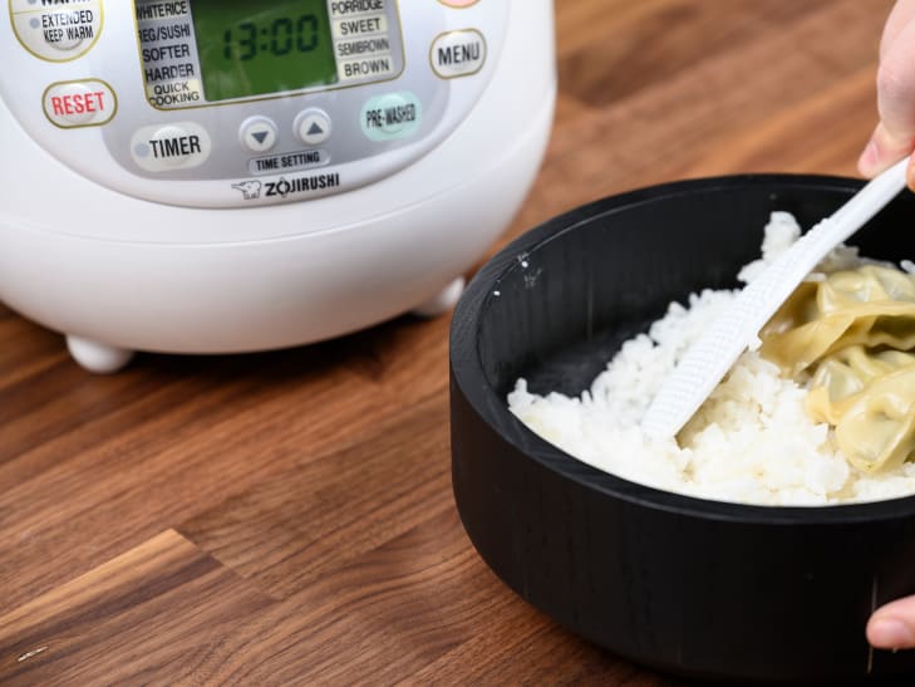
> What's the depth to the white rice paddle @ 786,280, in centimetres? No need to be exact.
62
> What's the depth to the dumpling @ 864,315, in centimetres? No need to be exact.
62
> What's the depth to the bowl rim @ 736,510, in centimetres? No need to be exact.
51
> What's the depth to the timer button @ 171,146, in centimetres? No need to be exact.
61
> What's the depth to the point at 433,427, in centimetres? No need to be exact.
67
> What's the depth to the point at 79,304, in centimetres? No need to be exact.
64
